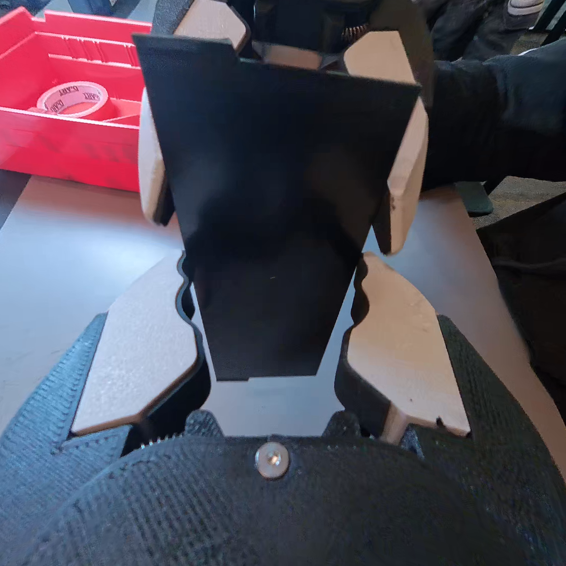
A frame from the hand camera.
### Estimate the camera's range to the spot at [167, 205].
4 inches

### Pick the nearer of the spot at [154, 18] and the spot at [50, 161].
the spot at [154, 18]

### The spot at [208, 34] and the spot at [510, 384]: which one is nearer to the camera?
the spot at [208, 34]

